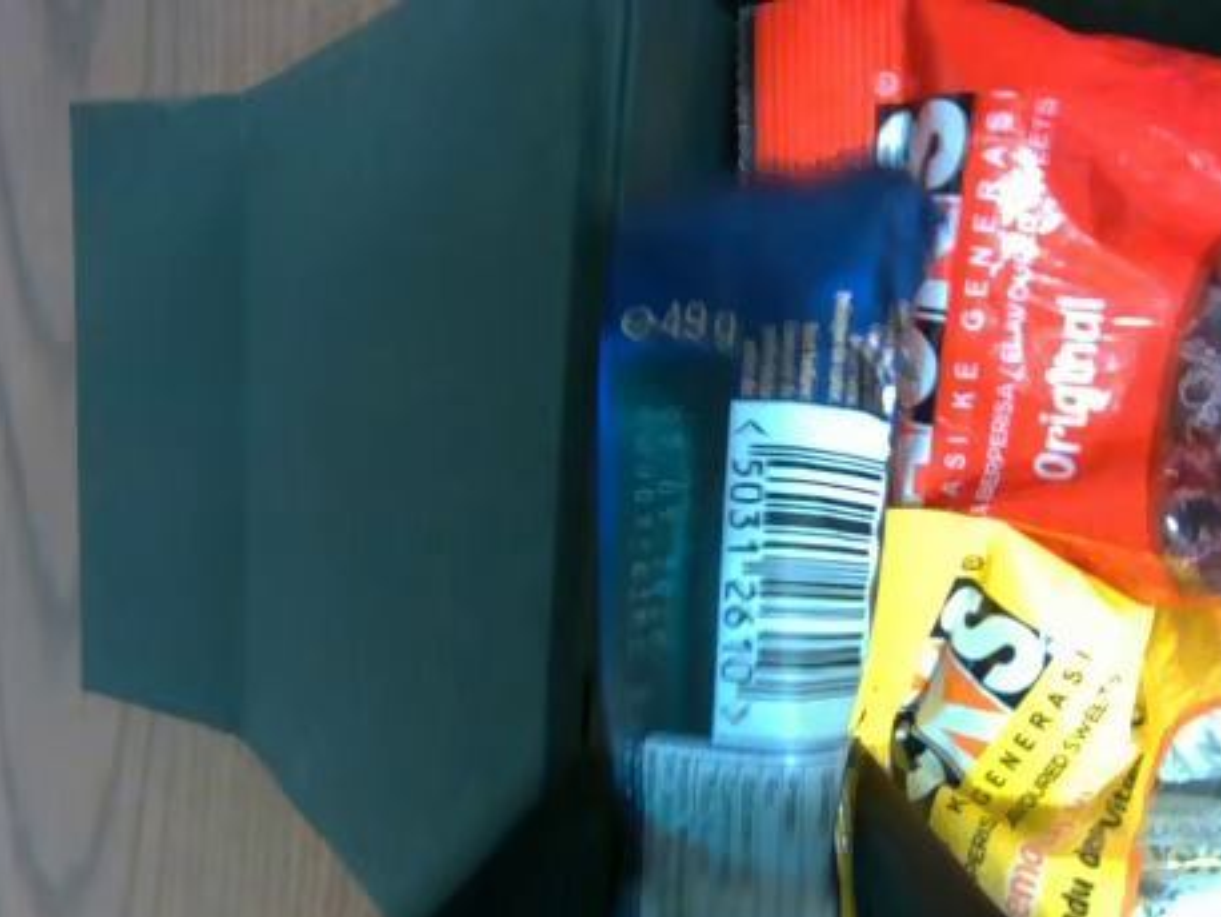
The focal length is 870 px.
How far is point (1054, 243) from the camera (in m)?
0.13
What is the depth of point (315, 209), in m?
0.22
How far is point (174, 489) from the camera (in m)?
0.28
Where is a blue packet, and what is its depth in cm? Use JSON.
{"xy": [766, 270], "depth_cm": 8.0}
